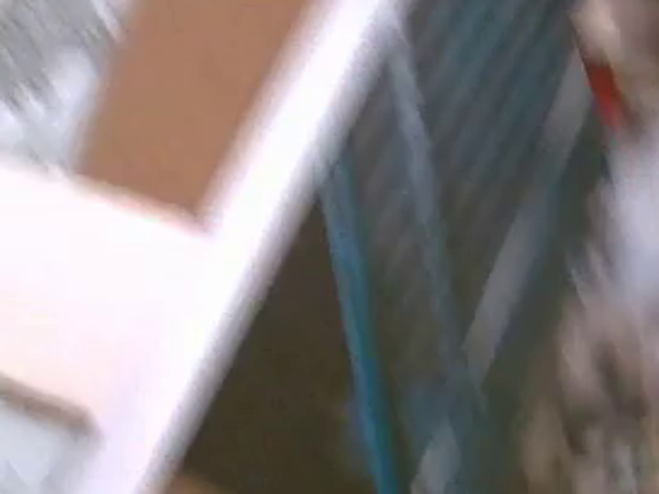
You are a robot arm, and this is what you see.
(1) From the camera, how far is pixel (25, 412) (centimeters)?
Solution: Somewhere near 21.9 cm.
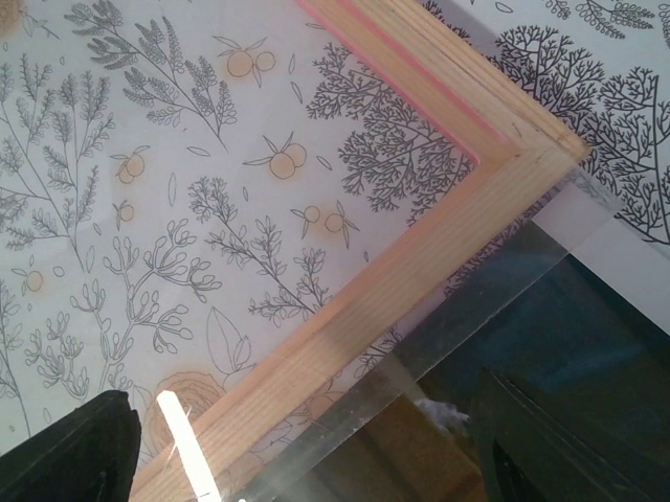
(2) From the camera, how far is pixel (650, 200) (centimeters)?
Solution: Somewhere near 14.5 cm.
